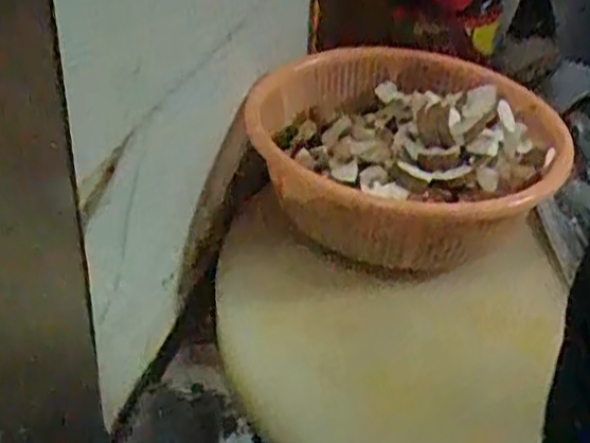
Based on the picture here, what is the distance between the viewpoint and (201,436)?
0.54 metres

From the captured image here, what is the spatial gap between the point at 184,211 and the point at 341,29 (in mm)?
257

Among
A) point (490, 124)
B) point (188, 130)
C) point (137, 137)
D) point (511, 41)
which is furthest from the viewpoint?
point (511, 41)

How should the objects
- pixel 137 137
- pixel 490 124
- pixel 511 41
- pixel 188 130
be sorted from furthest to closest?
pixel 511 41
pixel 490 124
pixel 188 130
pixel 137 137

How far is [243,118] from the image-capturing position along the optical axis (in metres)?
0.60

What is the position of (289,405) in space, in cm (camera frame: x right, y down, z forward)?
(-0.4, 12.8, 55.5)

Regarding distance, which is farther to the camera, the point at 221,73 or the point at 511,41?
the point at 511,41

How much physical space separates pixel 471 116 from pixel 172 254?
0.778 feet

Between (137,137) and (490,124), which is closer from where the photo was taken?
(137,137)

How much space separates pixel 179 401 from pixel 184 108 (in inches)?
7.96

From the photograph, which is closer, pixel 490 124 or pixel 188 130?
pixel 188 130

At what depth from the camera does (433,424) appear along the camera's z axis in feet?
1.84

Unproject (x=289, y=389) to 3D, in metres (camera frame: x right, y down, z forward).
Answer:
(-0.004, 0.117, 0.556)

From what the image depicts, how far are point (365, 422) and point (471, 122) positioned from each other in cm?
22.6

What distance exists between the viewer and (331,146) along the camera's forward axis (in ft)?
1.99

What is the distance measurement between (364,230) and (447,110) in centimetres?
11.5

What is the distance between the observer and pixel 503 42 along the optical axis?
2.676ft

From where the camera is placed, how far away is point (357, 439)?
1.819 ft

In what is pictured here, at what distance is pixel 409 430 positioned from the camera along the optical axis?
1.833 ft

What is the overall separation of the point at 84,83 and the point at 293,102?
0.922ft

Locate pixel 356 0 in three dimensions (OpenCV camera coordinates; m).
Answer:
(0.056, -0.200, 0.721)

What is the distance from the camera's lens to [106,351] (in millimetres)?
514

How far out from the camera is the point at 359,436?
55.5 cm
